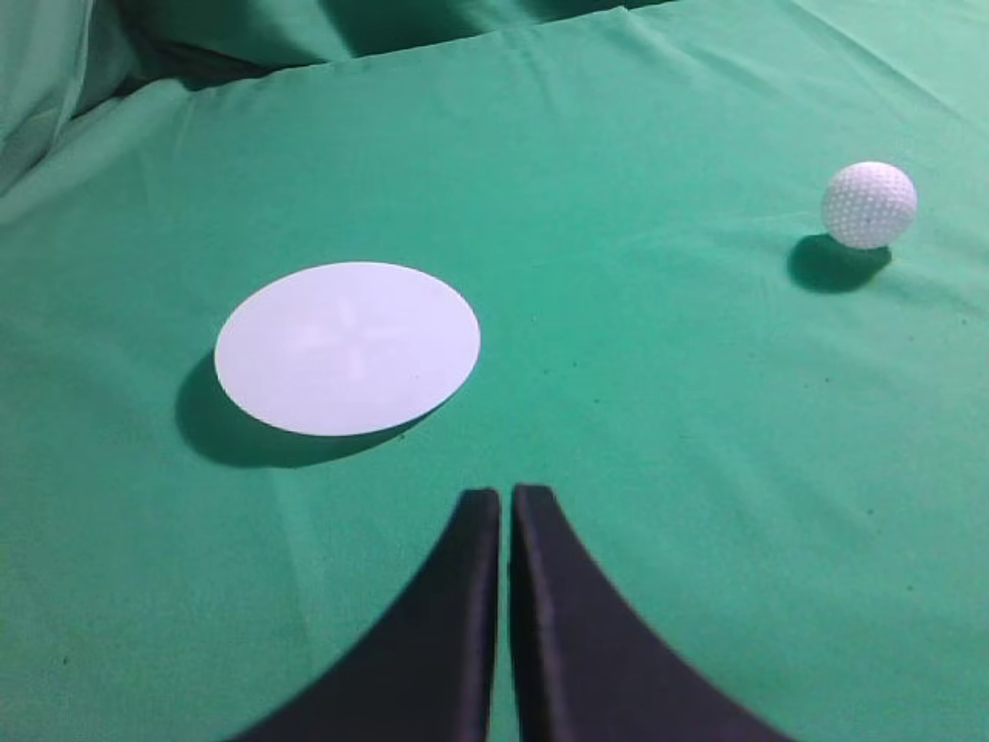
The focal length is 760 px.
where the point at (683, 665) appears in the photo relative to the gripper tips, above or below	Below
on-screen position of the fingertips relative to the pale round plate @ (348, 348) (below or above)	Below
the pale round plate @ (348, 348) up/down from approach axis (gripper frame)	0.055 m down
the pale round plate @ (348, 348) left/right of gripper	Left
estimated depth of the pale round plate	0.351 m
